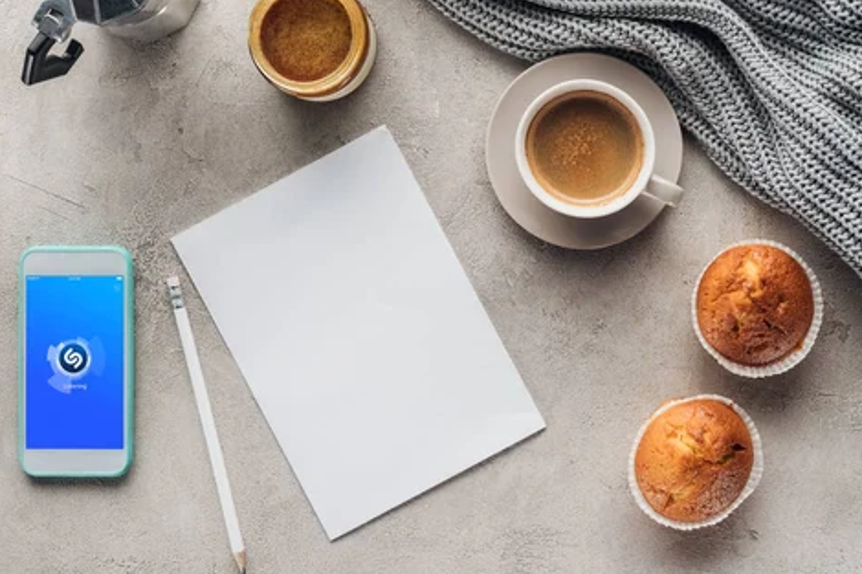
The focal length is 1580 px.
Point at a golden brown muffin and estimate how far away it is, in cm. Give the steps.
Position in the image: (694, 461)
Endpoints: (657, 512), (730, 409)
Span in the image = √((730 − 657)² + (512 − 409)²) = 126 px
Physical span ≈ 7.4 cm
Distance from the camera = focal length × physical span / span in the image = 1580 × 7.4 / 126 = 92.8 cm
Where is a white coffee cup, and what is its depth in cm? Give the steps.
Position in the image: (635, 186)
Endpoints: (523, 114), (677, 200)
Span in the image = √((677 − 523)² + (200 − 114)²) = 176 px
Physical span ≈ 10.4 cm
Distance from the camera = focal length × physical span / span in the image = 1580 × 10.4 / 176 = 93.4 cm
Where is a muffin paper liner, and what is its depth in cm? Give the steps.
Position in the image: (734, 503)
Endpoints: (639, 507), (756, 430)
Span in the image = √((756 − 639)² + (507 − 430)²) = 140 px
Physical span ≈ 8.4 cm
Distance from the camera = focal length × physical span / span in the image = 1580 × 8.4 / 140 = 94.8 cm
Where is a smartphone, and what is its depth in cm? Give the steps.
Position in the image: (76, 362)
Endpoints: (76, 246), (76, 475)
Span in the image = 475 − 246 = 229 px
Physical span ≈ 14.2 cm
Distance from the camera = focal length × physical span / span in the image = 1580 × 14.2 / 229 = 98.0 cm
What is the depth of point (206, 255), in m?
0.978
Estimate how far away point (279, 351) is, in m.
0.979
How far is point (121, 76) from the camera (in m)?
0.984
